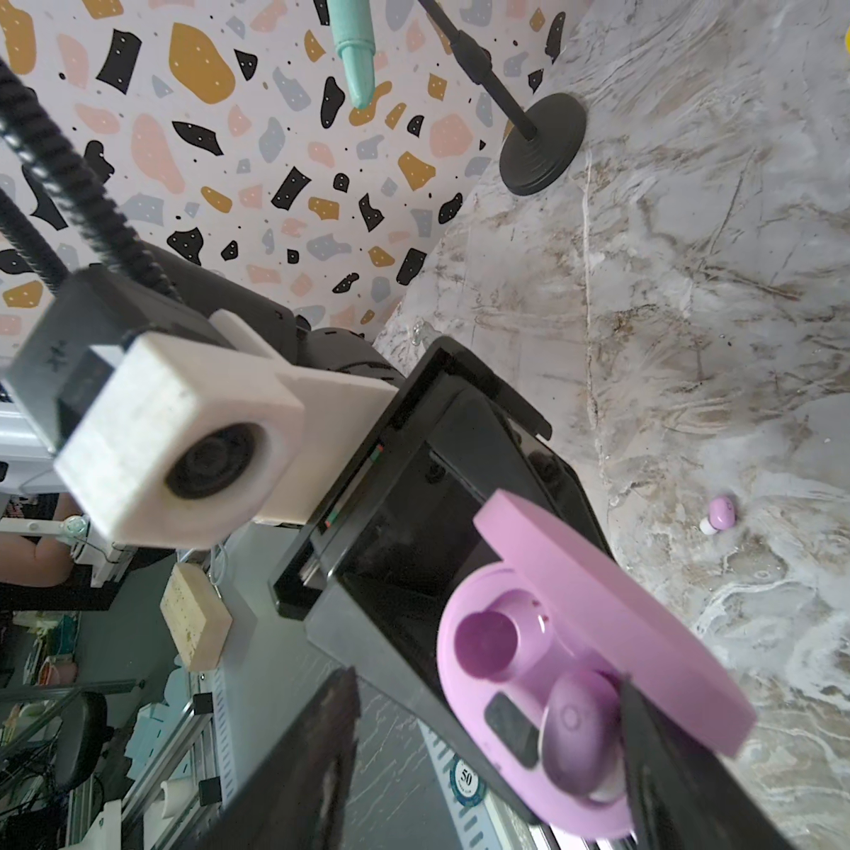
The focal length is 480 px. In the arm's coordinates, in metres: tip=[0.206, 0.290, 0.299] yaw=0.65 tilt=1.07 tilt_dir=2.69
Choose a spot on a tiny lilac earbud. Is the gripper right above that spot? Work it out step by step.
Tiny lilac earbud: at (720, 520)
Spot straight below the gripper: (534, 687)
Gap right in the image ≈ -0.011 m, ignoring height (the point only appears right of the landing spot because of the viewpoint)
Gap up in the image ≈ 0.084 m
Image right, in the arm's axes = (cos(yaw), sin(yaw)) = (cos(0.65), sin(0.65)) = (0.796, 0.605)
Image up, in the arm's axes = (-sin(yaw), cos(yaw)) = (-0.605, 0.796)
Move = gap right × image right + gap up × image up = -0.011 × (0.796, 0.605) + 0.084 × (-0.605, 0.796) = (-0.060, 0.060) m
Goal = tip + move = (0.206, 0.290) + (-0.060, 0.060) = (0.146, 0.350) m
Distance to move = √((-0.060)² + 0.060²) = 0.085 m
Lined up (within 0.02 m)? 0.085 ≥ 0.02, so no
